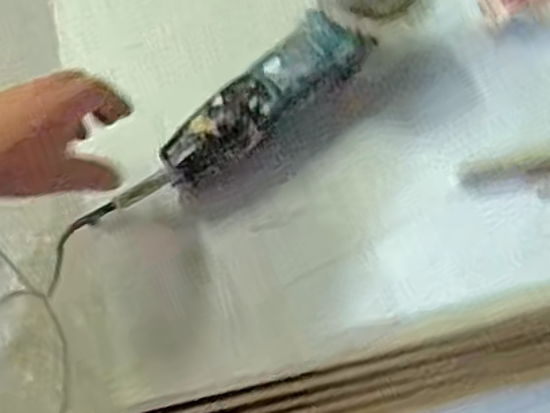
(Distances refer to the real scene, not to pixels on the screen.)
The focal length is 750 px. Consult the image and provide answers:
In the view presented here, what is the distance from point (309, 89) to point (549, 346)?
283mm

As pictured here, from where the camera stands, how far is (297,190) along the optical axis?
64.8 centimetres

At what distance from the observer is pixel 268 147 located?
0.65 metres

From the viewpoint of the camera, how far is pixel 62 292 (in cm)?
134.3

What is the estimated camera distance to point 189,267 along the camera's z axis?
0.61 m

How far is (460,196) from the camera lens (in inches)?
26.72

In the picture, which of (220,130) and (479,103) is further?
(479,103)

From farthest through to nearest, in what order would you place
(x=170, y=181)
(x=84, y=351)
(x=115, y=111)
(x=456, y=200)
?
(x=84, y=351) → (x=456, y=200) → (x=170, y=181) → (x=115, y=111)

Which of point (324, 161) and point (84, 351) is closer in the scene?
point (324, 161)

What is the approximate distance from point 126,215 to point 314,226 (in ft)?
0.52

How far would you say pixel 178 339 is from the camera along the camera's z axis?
586 mm

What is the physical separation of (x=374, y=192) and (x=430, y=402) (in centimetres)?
17.9

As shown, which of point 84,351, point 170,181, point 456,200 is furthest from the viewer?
point 84,351

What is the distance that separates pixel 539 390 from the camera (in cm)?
61.0

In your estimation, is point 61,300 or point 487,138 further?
point 61,300

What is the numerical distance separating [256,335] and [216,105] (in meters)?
0.19

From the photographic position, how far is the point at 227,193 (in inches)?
24.96

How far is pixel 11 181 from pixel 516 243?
0.42m

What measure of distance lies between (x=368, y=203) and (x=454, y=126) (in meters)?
0.12

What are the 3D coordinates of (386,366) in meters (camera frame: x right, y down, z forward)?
(0.082, 0.119, 0.579)

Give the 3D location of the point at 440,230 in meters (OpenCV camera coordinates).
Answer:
(0.138, 0.020, 0.658)

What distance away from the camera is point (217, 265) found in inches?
24.16

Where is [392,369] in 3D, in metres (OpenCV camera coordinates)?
(0.087, 0.121, 0.579)
